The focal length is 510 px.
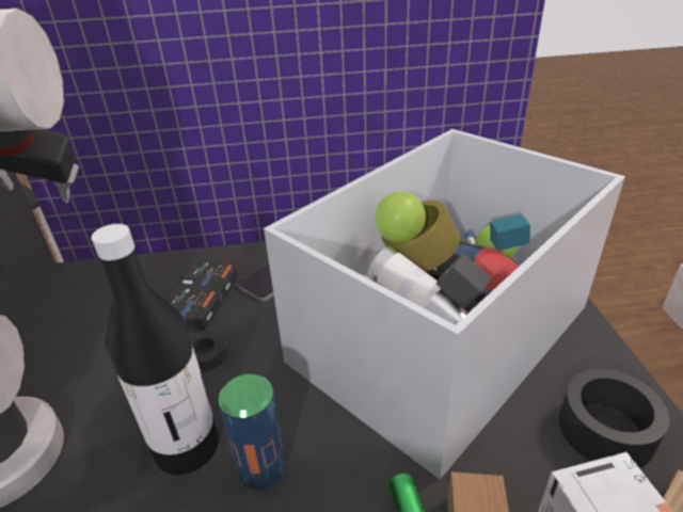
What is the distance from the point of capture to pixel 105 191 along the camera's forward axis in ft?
3.120

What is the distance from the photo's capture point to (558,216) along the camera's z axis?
2.412 ft

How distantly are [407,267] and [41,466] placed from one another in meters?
0.475

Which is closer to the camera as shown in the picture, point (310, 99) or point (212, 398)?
point (212, 398)

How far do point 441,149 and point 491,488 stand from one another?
1.595 feet

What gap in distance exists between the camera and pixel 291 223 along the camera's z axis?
60.7 cm

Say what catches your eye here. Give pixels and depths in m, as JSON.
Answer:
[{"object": "bottle", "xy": [155, 361], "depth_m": 0.479}, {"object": "block", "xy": [509, 233], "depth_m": 0.650}]

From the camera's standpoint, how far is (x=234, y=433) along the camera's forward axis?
1.652ft

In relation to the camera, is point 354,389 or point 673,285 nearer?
point 354,389

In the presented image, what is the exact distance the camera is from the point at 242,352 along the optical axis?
0.733 metres

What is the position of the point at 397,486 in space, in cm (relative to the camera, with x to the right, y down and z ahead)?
(5.8, 24.0, 53.2)

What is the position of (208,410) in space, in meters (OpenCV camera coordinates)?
(-0.149, 0.173, 0.576)

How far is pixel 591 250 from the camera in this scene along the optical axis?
2.210ft

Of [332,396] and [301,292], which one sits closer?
[301,292]

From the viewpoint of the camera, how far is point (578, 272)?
2.195 feet

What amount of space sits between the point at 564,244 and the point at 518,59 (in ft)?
1.576

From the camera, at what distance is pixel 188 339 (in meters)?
0.515

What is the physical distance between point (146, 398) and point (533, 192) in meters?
0.578
